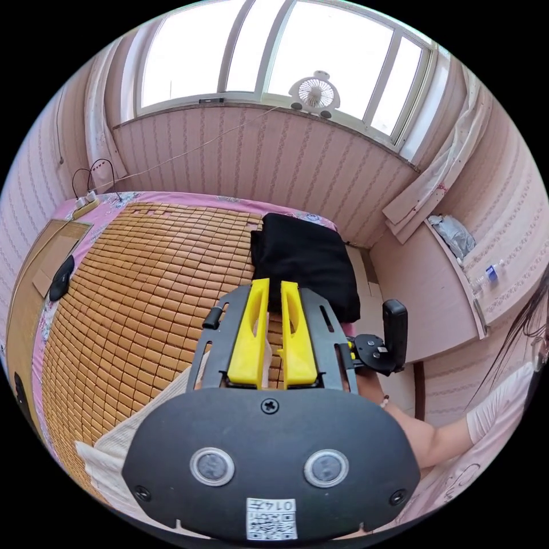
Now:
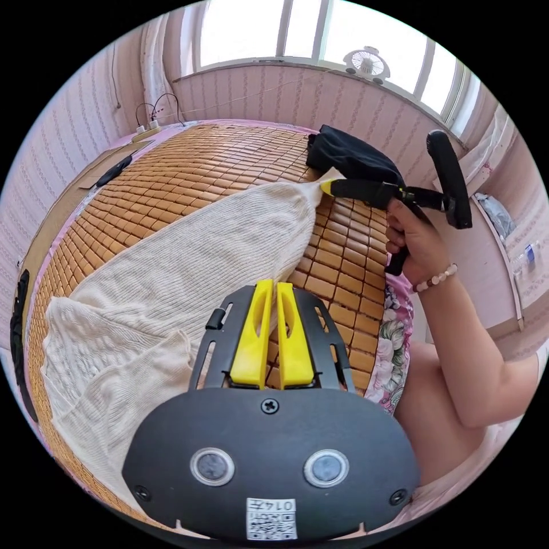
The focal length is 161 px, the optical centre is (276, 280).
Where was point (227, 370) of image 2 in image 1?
on the gripper
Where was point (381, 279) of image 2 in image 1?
hidden
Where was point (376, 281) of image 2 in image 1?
hidden
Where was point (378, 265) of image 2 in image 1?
hidden
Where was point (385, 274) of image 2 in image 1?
hidden
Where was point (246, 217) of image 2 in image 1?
hidden
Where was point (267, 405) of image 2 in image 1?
on the gripper
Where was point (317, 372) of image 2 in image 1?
on the gripper
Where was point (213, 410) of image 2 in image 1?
on the gripper
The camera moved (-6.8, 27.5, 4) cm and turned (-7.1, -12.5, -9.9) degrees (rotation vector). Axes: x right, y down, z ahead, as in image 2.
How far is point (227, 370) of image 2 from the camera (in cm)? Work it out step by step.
In image 1: it moves with the camera, so can't triangulate
Depth ≈ 6.2 cm
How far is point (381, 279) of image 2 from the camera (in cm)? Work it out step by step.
In image 1: hidden, so can't triangulate
Depth ≈ 23.8 cm
